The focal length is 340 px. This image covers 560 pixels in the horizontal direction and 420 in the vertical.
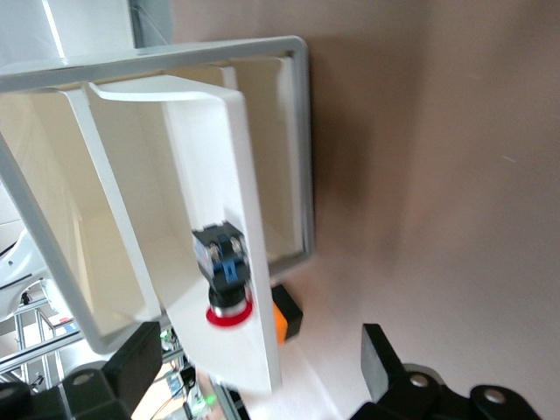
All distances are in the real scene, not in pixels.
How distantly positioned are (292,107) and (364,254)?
18.2cm

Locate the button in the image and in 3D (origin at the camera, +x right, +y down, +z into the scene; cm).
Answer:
(222, 273), at (-4.5, 4.5, 25.6)

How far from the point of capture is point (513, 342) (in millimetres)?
256

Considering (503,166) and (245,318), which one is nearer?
(503,166)

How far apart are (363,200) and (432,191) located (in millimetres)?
86

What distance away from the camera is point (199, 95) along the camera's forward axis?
196 mm

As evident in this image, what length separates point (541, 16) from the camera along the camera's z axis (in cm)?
18.7

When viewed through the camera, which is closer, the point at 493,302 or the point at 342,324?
the point at 493,302

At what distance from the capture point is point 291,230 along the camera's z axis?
0.462 metres

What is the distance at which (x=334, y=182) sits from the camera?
0.390 metres

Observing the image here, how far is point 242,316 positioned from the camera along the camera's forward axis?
28.2cm

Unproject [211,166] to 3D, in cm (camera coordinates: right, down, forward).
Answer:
(-5.4, -3.5, 25.4)

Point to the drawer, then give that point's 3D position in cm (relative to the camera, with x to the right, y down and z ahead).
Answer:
[248, 219], at (-2.1, 0.3, 21.2)

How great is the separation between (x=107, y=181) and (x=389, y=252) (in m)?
0.275

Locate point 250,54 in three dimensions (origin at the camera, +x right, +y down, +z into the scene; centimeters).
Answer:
(-3.0, -15.0, 31.9)

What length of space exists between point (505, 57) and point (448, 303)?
19.9 cm

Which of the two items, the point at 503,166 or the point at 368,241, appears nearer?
the point at 503,166

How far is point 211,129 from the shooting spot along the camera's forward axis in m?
0.222

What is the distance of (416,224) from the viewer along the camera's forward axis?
30.3cm
